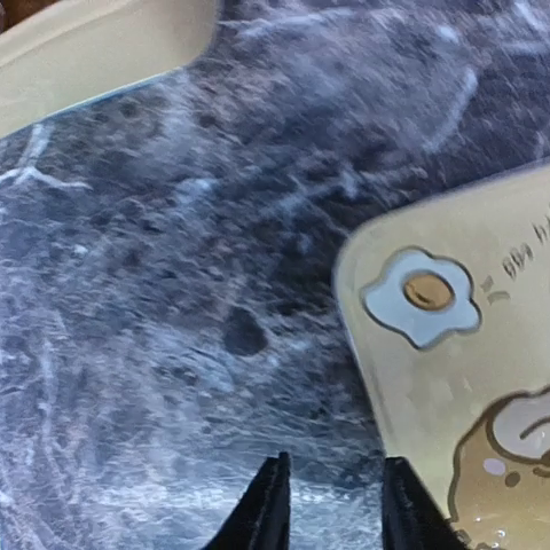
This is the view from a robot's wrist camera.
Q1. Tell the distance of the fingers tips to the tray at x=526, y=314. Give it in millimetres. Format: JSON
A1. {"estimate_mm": 75}

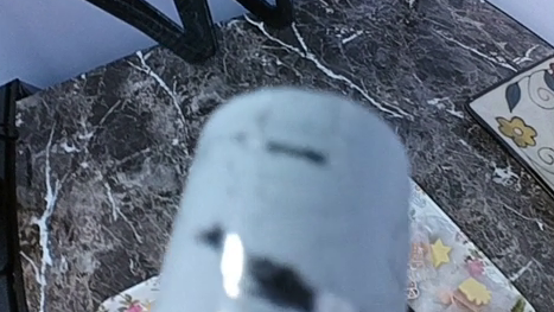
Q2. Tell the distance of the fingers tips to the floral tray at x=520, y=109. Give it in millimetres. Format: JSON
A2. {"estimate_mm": 408}

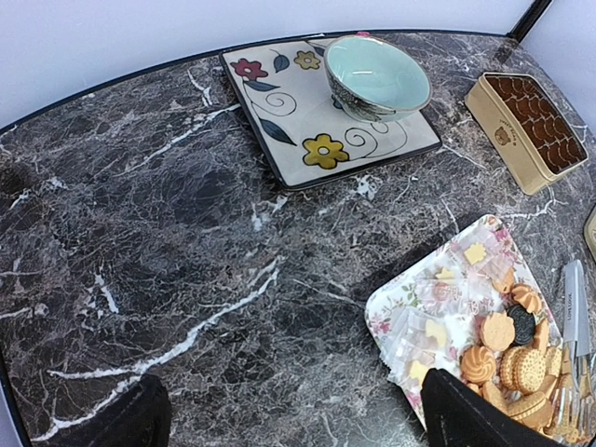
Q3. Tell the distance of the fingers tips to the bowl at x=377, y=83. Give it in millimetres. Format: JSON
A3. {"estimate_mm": 334}

